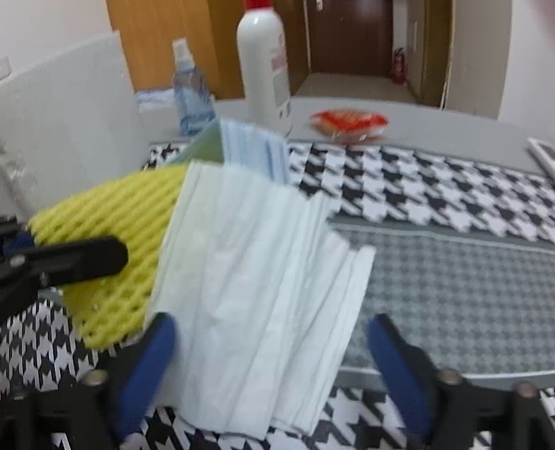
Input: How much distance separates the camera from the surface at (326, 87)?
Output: 291.0 centimetres.
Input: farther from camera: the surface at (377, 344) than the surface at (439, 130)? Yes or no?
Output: No.
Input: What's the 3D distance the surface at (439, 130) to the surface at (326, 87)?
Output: 293.2 centimetres.
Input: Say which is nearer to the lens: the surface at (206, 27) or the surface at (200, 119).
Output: The surface at (200, 119).
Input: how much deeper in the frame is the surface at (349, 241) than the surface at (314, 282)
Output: 4.4 centimetres.
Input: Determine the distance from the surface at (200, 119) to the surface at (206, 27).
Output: 111.1 centimetres.
